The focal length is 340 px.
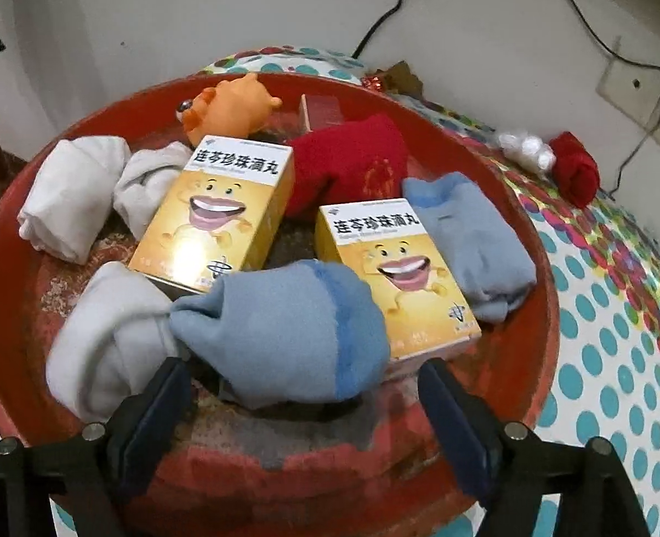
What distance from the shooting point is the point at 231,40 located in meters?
0.407

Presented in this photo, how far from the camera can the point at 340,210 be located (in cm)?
17.1

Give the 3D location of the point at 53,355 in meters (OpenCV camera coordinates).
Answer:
(-0.102, 0.033, 0.092)

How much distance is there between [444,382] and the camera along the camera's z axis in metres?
0.093

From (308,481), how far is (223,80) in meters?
0.295

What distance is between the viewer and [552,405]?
155mm

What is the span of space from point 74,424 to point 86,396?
0.038 metres

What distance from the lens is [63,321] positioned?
13.4 cm

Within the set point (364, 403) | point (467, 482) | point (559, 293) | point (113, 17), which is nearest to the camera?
point (467, 482)

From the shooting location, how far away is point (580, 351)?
18.1 centimetres

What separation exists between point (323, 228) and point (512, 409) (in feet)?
0.405

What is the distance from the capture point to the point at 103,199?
156 millimetres

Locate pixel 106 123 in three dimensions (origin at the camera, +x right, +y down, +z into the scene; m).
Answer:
(-0.171, -0.114, 0.202)

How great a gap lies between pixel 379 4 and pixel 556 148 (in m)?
0.267

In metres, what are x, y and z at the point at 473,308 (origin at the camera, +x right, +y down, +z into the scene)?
(0.075, 0.020, 0.164)

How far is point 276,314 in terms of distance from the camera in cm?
10.8

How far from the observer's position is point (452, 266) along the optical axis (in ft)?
0.538

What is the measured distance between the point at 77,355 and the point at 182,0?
54.8 cm

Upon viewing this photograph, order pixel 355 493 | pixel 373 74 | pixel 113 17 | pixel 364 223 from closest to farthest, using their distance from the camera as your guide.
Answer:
pixel 355 493, pixel 364 223, pixel 373 74, pixel 113 17

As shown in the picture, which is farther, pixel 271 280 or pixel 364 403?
pixel 364 403

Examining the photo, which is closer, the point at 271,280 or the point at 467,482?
the point at 467,482

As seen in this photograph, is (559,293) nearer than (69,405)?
No

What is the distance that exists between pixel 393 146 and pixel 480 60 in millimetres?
255
